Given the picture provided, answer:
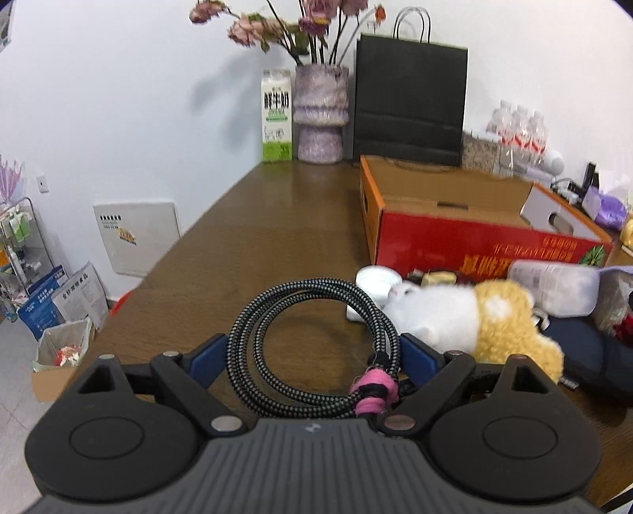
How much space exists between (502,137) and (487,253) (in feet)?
1.881

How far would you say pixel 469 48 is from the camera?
0.542m

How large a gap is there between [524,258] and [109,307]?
1.607m

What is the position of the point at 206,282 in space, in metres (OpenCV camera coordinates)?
(-0.105, 0.017, 0.277)

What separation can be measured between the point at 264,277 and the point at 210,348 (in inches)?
6.44

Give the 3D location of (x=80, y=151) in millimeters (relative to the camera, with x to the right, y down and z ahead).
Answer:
(-908, -442, 815)

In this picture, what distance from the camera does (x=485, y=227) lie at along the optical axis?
24.1cm

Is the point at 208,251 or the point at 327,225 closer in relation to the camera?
the point at 208,251

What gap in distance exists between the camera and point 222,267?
0.978ft

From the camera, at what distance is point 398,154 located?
0.632 metres

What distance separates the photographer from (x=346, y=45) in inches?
23.34

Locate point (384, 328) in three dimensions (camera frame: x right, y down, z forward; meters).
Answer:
(0.037, 0.033, 0.149)

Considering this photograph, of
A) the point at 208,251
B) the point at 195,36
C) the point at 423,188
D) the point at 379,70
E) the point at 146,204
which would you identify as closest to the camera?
the point at 208,251

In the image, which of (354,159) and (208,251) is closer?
(208,251)

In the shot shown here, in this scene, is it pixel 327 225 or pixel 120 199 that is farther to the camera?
pixel 120 199

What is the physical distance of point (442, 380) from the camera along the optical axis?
0.254ft

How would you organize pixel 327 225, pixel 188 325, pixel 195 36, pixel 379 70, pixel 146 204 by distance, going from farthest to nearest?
pixel 146 204 → pixel 195 36 → pixel 379 70 → pixel 327 225 → pixel 188 325

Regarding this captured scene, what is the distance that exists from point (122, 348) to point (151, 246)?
93.2cm

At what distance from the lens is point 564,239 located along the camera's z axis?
23.1 cm

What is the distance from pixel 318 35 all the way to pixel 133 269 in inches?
42.80

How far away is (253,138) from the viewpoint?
76.3cm

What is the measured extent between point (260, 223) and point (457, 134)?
51.4 cm

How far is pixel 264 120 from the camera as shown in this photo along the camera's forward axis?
2.091 feet
